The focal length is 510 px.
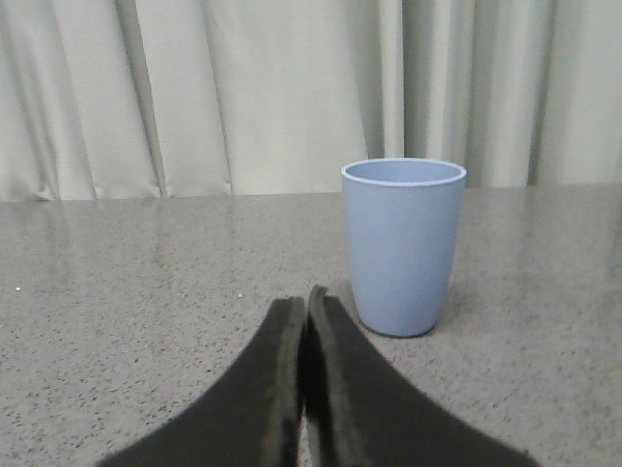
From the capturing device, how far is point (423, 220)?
30.1cm

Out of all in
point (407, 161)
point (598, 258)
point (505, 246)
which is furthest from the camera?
point (505, 246)

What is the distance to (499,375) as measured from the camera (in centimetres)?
29.9

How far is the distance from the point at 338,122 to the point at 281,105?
78 mm

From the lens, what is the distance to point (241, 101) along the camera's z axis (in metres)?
0.661

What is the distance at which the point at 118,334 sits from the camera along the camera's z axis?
34.7cm

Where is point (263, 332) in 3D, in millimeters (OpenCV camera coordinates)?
(-9, 20, 102)

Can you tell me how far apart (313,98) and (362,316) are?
1.249 feet

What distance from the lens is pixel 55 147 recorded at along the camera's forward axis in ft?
2.166

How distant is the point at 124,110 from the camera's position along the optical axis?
636mm

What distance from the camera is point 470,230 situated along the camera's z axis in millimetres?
537

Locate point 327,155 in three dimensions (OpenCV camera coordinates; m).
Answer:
(0.022, -0.105, 0.678)

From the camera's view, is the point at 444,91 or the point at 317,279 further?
the point at 444,91

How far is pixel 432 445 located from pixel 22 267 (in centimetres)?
48.8

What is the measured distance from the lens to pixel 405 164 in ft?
1.191

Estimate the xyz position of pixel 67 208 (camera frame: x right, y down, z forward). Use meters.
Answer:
(-0.311, -0.033, 0.650)

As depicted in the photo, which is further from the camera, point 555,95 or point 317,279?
point 555,95

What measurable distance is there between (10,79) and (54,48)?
0.234 feet

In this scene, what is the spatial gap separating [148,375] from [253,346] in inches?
9.17

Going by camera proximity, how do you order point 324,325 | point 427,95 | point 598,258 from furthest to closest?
1. point 427,95
2. point 598,258
3. point 324,325

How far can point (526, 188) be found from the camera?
2.281 ft

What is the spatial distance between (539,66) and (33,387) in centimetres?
66.8

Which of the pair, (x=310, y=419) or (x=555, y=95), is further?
(x=555, y=95)
